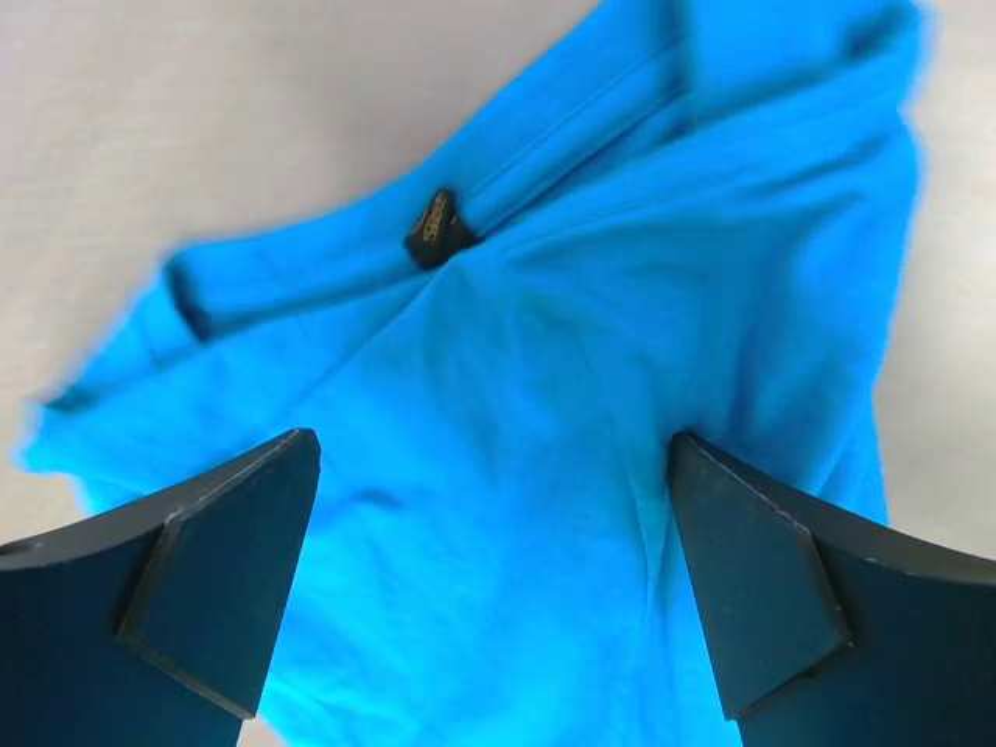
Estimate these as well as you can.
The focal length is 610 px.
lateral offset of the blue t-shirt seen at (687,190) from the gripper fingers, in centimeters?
right 4.0 cm
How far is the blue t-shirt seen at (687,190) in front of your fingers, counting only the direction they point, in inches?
approximately 1.0 in
